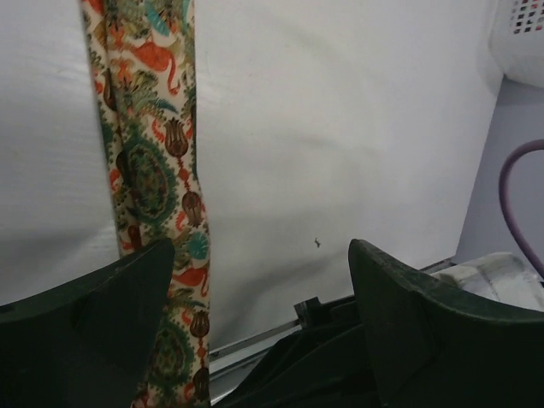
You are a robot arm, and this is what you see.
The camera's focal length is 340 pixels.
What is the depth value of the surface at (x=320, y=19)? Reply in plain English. Roughly 233 millimetres.
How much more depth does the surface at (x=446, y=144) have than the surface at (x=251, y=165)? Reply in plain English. by 269 millimetres
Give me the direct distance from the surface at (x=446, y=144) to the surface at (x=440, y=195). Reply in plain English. Around 85 millimetres, point to point.
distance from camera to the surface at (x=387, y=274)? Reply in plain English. It's roughly 101 millimetres from the lens.
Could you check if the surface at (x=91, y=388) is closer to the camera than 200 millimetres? Yep.
